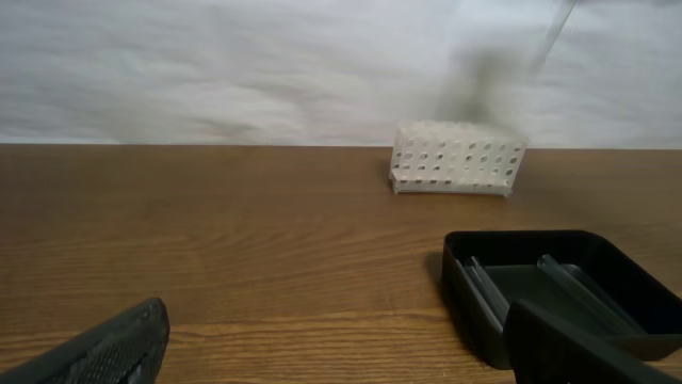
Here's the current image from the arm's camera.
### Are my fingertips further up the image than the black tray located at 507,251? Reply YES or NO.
NO.

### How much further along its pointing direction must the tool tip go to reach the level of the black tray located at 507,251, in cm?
About 23.9 centimetres.

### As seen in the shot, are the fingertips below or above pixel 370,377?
Above.

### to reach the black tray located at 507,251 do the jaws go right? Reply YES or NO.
YES.

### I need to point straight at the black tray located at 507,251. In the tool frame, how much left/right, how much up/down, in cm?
18.1 centimetres to the right, then 14.7 centimetres down.

